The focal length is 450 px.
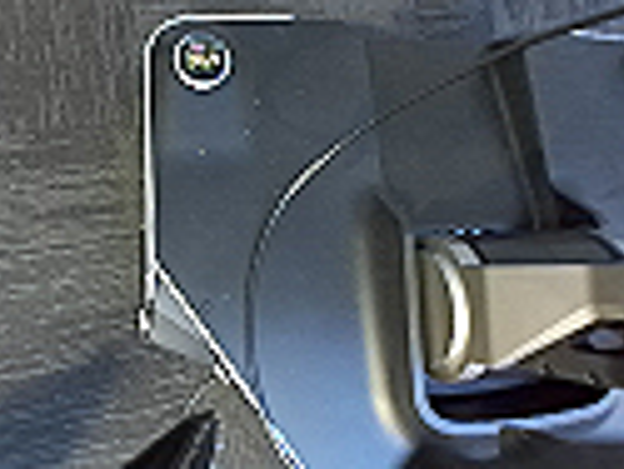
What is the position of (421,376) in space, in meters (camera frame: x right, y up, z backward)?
(0.097, -0.127, -0.403)

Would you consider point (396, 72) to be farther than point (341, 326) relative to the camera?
Yes

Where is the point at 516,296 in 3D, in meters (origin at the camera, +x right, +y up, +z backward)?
(0.147, -0.045, -0.335)

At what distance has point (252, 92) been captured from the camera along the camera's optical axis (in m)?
0.459

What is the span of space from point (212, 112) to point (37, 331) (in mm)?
441

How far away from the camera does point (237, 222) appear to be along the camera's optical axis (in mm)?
429

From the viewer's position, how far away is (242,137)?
0.447 meters

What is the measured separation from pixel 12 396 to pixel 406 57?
2.338 ft

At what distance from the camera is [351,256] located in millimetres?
450

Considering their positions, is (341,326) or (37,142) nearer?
(341,326)

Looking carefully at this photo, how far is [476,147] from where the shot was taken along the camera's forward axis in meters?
0.557

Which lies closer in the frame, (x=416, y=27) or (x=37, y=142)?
(x=37, y=142)

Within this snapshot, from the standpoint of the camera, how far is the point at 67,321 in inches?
24.99

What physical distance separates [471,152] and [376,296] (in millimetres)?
235

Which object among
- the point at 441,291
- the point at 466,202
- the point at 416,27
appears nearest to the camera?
the point at 441,291

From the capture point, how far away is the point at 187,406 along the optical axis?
26.49 inches

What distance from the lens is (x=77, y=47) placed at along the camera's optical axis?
0.683 metres

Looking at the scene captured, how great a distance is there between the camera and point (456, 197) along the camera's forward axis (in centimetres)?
53.0

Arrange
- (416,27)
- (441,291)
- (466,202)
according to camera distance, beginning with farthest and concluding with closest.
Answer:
(416,27), (466,202), (441,291)

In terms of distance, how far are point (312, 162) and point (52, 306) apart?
458 millimetres

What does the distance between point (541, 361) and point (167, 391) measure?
0.533 metres

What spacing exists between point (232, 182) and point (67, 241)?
1.205 feet

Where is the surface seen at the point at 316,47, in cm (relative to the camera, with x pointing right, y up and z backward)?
(0.5, 20.3, -49.2)
